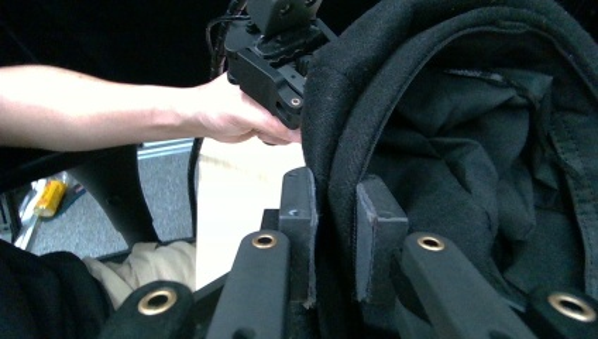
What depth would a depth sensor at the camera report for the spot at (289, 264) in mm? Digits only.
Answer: 62
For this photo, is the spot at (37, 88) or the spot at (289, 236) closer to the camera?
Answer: spot at (289, 236)
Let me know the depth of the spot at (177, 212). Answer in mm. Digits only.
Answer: 1109
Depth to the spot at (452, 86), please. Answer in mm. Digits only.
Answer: 156
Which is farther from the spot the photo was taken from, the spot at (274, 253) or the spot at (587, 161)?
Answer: spot at (587, 161)
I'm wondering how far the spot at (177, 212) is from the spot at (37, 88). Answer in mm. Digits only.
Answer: 882
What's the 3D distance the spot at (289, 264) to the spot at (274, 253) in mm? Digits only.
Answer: 4
